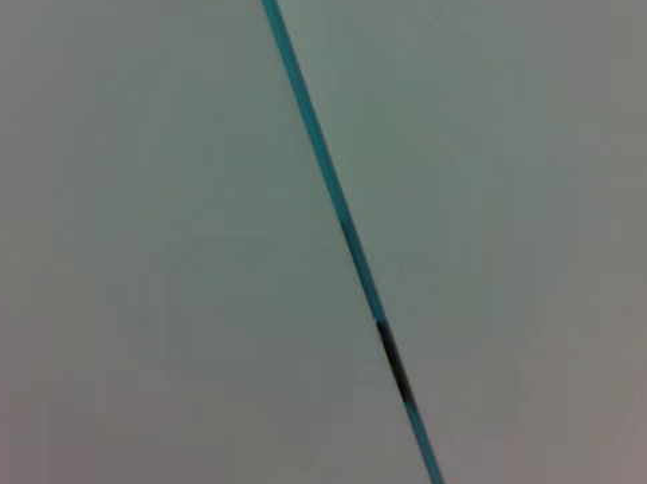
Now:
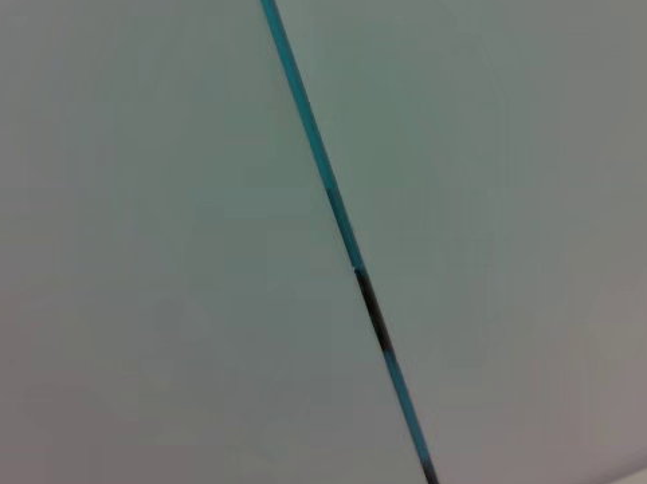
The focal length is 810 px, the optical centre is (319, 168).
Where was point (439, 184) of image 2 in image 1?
[416, 128]
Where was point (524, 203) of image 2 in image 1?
[503, 147]
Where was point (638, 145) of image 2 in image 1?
[620, 87]
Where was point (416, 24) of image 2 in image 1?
out of view
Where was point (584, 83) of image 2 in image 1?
[565, 22]
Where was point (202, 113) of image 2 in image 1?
[167, 55]
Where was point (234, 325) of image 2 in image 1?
[205, 275]
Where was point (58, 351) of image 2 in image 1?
[23, 304]
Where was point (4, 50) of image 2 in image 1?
out of view
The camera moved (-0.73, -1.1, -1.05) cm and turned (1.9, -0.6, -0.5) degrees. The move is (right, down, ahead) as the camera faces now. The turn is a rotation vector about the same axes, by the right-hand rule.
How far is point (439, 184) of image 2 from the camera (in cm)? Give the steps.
Same point in image 1: (416, 128)
Lens distortion: small
Without the rotation = (416, 128) rotated by (-1.9, 0.6, 0.5) degrees = (425, 156)
Shift in y = 156 - 184 = -28 px
Pixels from centre = 156 - 168 = -12 px
Depth = (focal length · move down - pixels from centre · move ahead) / shift = (810 · (-1.1) - (-12) · (-1.05)) / (-28) = (-891 - 12.6) / (-28) = -903.6 / (-28) = 32.3 cm
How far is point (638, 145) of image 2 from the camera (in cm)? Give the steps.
Same point in image 1: (620, 87)
Lens distortion: small
Without the rotation = (620, 87) rotated by (-1.9, 0.6, 0.5) degrees = (629, 116)
Shift in y = 116 - 145 = -29 px
Pixels from centre = 116 - 168 = -52 px
Depth = (focal length · move down - pixels from centre · move ahead) / shift = (810 · (-1.1) - (-52) · (-1.05)) / (-29) = (-891 - 54.6) / (-29) = -945.6 / (-29) = 32.6 cm
